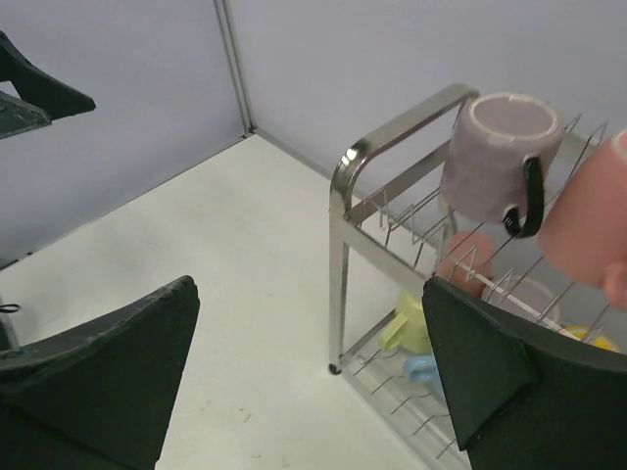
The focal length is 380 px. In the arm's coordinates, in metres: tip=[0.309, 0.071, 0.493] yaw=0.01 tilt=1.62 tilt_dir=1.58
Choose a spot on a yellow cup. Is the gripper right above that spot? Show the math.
Yellow cup: pixel (406, 332)
Going straight down, the gripper lands: below the picture
Gap right in the picture ≈ 0.111 m
Gap up in the picture ≈ 0.180 m
Picture right, in the arm's axes = (cos(yaw), sin(yaw)) = (cos(0.01), sin(0.01)) = (1.000, 0.010)
Picture up, in the arm's axes = (-sin(yaw), cos(yaw)) = (-0.010, 1.000)
Move = gap right × picture right + gap up × picture up = 0.111 × (1.000, 0.010) + 0.180 × (-0.010, 1.000) = (0.109, 0.181) m
Target = tip + move = (0.309, 0.071) + (0.109, 0.181) = (0.418, 0.252) m
Distance to move = √(0.109² + 0.181²) = 0.211 m
Lined up (within 0.02 m)? 0.211 ≥ 0.02, so no
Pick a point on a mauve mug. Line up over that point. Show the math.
Mauve mug: pixel (507, 134)
Going straight down, the gripper lands: below the picture
Gap right in the picture ≈ 0.151 m
Gap up in the picture ≈ 0.174 m
Picture right, in the arm's axes = (cos(yaw), sin(yaw)) = (cos(0.01), sin(0.01)) = (1.000, 0.010)
Picture up, in the arm's axes = (-sin(yaw), cos(yaw)) = (-0.010, 1.000)
Move = gap right × picture right + gap up × picture up = 0.151 × (1.000, 0.010) + 0.174 × (-0.010, 1.000) = (0.149, 0.176) m
Target = tip + move = (0.309, 0.071) + (0.149, 0.176) = (0.458, 0.247) m
Distance to move = √(0.149² + 0.176²) = 0.231 m
Already lined up (within 0.02 m)? 0.231 ≥ 0.02, so no
